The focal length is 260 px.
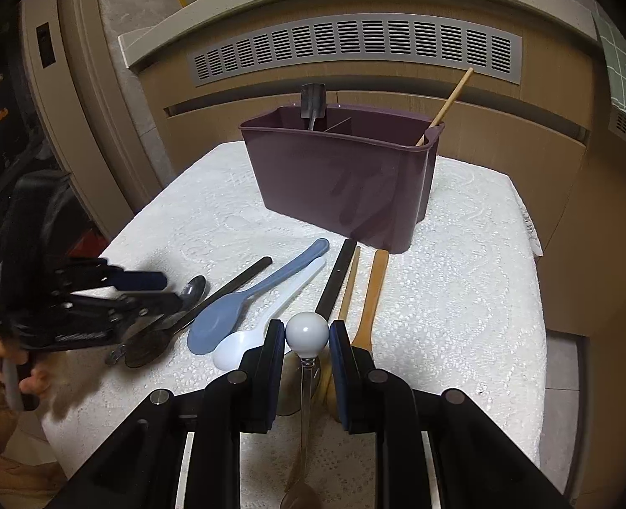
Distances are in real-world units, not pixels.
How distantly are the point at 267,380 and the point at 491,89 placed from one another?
422 mm

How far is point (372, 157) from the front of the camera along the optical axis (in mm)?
171

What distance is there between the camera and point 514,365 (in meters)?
0.135

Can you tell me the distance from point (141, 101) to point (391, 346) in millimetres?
738

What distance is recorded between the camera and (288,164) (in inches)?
8.86

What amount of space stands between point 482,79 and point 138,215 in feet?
1.860

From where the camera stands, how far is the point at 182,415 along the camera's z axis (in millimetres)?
61

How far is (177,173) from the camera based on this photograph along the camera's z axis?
0.643 metres

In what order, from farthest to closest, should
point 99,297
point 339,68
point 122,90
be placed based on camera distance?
point 122,90
point 339,68
point 99,297

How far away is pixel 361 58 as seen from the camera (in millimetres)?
295

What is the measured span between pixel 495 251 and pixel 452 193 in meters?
0.101

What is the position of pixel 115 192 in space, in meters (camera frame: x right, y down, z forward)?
(-0.544, -0.176, 0.544)

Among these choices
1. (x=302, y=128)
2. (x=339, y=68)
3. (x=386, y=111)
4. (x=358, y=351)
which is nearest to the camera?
(x=358, y=351)

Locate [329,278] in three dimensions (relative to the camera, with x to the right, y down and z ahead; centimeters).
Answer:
(1.4, 2.0, 21.3)

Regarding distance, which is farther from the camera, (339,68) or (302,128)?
(339,68)

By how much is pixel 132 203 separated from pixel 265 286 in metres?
0.637

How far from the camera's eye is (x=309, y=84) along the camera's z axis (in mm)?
230

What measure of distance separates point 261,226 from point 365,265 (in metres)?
0.123

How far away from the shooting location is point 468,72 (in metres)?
0.153

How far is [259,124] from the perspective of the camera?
25.1 centimetres

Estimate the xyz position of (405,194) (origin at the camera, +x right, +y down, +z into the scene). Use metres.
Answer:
(0.069, -0.044, 0.179)

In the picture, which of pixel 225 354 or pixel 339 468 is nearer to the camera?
pixel 339 468

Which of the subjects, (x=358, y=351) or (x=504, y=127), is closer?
(x=358, y=351)
